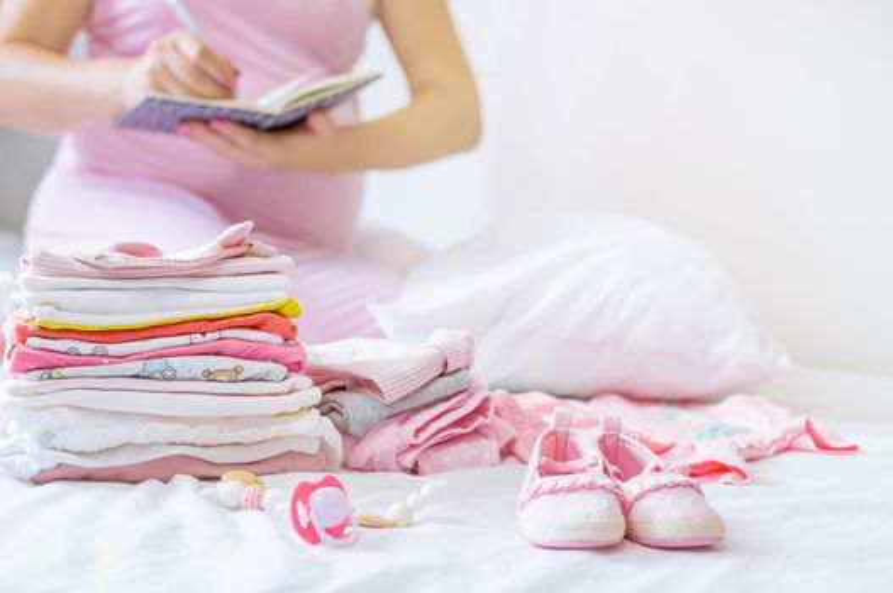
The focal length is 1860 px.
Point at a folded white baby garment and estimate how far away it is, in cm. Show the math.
Location: (149, 427)
Opposite edges: (7, 427), (316, 427)
Span in pixels = 316 - 7 = 309 px
True span: about 19.7 cm
Distance = focal length * true span / span in pixels = 1860 * 19.7 / 309 = 118.6 cm
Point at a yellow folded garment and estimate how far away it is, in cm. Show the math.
Location: (158, 319)
Opposite edges: (33, 322), (300, 309)
Span in pixels = sqrt((300 - 33)^2 + (322 - 309)^2) = 267 px
True span: about 17.1 cm
Distance = focal length * true span / span in pixels = 1860 * 17.1 / 267 = 119.1 cm
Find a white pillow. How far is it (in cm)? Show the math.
Location: (588, 310)
Opposite edges: (371, 307), (782, 348)
Span in pixels = sqrt((782 - 371)^2 + (348 - 307)^2) = 413 px
True span: about 34.5 cm
Distance = focal length * true span / span in pixels = 1860 * 34.5 / 413 = 155.4 cm
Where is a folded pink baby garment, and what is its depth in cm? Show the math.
Location: (680, 429)
Opposite edges: (497, 412), (856, 446)
Span in pixels = sqrt((856 - 497)^2 + (446 - 412)^2) = 361 px
True span: about 27.3 cm
Distance = focal length * true span / span in pixels = 1860 * 27.3 / 361 = 140.7 cm
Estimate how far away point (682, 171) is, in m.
1.86
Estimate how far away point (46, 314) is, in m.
1.18
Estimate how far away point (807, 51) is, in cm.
176.8
